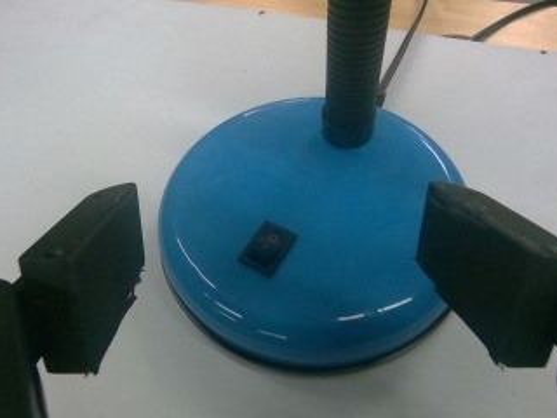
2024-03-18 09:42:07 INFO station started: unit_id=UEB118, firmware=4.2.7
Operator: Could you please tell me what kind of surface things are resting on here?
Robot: A pale, smooth tabletop
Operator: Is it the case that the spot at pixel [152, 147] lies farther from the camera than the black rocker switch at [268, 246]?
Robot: Yes.
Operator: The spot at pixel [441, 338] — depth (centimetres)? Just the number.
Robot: 15.2
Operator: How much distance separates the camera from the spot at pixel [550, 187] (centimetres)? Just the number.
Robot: 19.0
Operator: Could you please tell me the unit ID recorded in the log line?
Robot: The unit ID recorded in the log line is UEB118.
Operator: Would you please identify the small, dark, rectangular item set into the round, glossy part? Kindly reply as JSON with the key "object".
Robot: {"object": "rocker switch"}
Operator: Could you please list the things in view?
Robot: There is a round blue base with a black switch and a ribbed black stem, dark cables, and two black gripper fingers on a pale surface.
